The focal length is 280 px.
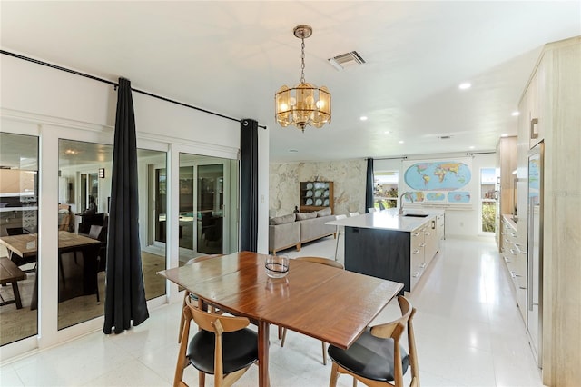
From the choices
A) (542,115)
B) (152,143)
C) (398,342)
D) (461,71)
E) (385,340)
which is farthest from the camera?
(152,143)

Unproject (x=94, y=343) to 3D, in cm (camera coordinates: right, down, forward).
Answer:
(-177, 136, 252)

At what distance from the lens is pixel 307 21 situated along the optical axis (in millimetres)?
1771

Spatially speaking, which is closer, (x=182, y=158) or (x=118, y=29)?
(x=118, y=29)

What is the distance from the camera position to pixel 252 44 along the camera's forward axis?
2.06 m

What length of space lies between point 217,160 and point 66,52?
2155 mm

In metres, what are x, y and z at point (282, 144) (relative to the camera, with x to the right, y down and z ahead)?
(-0.18, -1.15, 6.56)

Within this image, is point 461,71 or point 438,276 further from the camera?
point 438,276

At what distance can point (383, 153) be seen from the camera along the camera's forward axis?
316 inches

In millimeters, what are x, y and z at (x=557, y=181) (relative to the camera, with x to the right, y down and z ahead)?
(1906, -87, 1983)

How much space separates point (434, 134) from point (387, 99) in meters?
2.58

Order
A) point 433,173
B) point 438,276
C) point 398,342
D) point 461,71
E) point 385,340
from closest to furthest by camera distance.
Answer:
point 398,342
point 385,340
point 461,71
point 438,276
point 433,173

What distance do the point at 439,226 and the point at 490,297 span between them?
2.94m

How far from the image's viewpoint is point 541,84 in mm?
2139

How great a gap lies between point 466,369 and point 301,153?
6478mm

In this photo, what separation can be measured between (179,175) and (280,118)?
6.50 feet

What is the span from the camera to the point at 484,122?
14.3ft

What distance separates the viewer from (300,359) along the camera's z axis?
2297mm

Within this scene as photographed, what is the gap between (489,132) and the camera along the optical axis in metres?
5.05

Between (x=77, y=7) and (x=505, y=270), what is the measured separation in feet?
20.5

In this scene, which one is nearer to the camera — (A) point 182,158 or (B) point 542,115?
(B) point 542,115

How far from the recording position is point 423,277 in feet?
14.5

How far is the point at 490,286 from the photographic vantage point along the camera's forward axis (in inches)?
157
